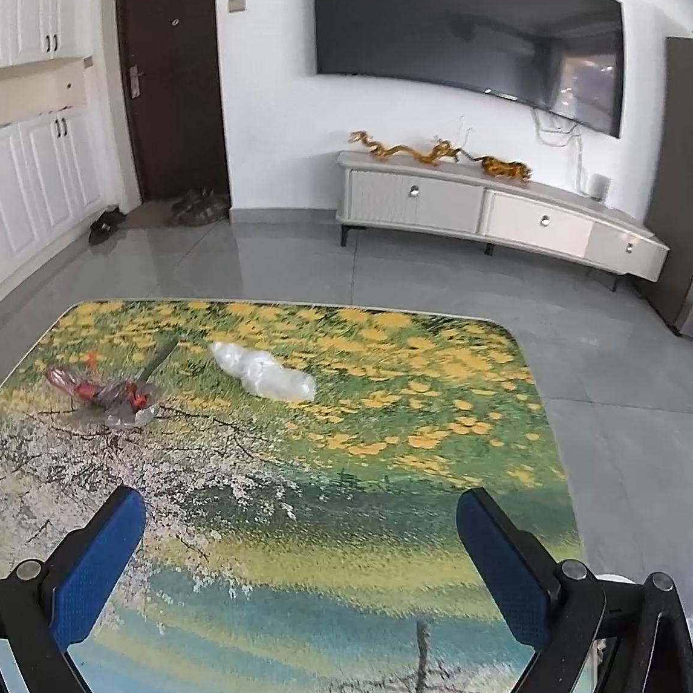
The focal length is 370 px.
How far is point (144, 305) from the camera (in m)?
0.45
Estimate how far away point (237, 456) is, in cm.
27.7
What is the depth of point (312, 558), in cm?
21.7
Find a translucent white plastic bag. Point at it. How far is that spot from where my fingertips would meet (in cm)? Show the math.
Where the fingertips would meet: pixel (304, 488), depth ≈ 12.9 cm
Translucent white plastic bag: pixel (258, 371), depth ≈ 30.4 cm
Forward = object depth - fingertip depth = 30.4 - 12.9 = 17.5 cm
Right of the fingertips ≈ -3.6 cm
Down from the fingertips ≈ -4.8 cm
Distance = sqrt(forward^2 + right^2 + down^2) = sqrt(17.5^2 + (-3.6)^2 + (-4.8)^2) = 18.5 cm
